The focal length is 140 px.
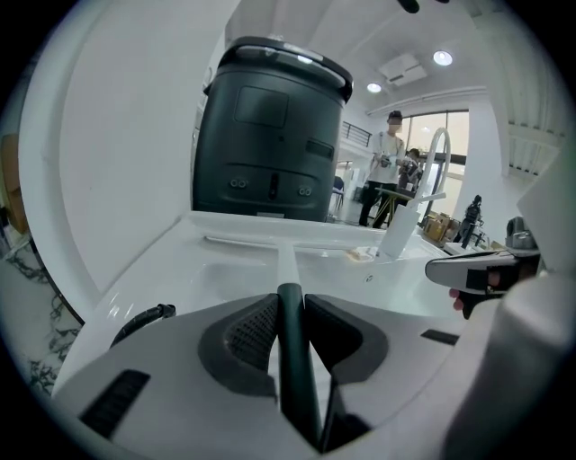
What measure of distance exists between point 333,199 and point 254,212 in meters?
3.45

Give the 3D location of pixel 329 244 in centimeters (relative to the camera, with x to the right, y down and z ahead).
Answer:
(7.4, 3.0, 24.4)

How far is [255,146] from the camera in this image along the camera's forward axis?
372mm

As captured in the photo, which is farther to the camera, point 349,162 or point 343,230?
point 349,162

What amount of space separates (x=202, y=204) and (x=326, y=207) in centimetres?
47.7

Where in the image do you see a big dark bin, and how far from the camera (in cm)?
(269, 136), 36.8 cm

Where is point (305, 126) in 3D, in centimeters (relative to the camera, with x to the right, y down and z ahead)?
(5.2, -33.8, 38.5)

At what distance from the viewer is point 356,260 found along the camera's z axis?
230 mm

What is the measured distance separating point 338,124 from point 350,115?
20.824 ft

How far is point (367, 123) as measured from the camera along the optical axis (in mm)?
4602

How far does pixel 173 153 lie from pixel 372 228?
45.0cm

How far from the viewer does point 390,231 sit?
0.870ft

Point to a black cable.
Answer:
(143, 320)

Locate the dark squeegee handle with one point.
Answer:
(295, 359)

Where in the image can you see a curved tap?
[432, 170]

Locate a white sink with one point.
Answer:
(242, 260)

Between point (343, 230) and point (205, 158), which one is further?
point (205, 158)

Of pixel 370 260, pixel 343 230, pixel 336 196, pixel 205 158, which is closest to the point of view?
pixel 370 260

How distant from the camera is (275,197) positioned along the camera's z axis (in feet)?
1.50

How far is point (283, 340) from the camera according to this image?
86 millimetres

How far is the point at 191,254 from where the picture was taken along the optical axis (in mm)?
156

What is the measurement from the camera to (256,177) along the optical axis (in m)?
0.41
